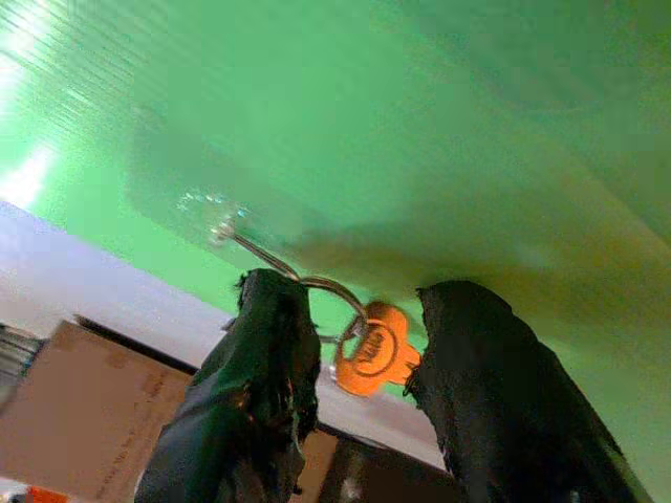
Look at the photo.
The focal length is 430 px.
Is there an orange tag in view? (Y/N)
Answer:
Y
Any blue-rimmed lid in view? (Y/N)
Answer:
N
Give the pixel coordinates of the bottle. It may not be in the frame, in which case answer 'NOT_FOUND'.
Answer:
NOT_FOUND
From where this photo was taken, how far away is the spot at pixel (383,149)? A rough figure will do. Say it as you would aloud.
Answer:
Three inches
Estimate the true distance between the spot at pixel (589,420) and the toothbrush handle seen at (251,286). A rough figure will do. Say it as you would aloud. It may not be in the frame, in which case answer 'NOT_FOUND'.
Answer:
NOT_FOUND
Give the depth of the spot at pixel (427,245) relative to the camera. A rough figure will do. Say it as you would aloud.
Answer:
Three inches
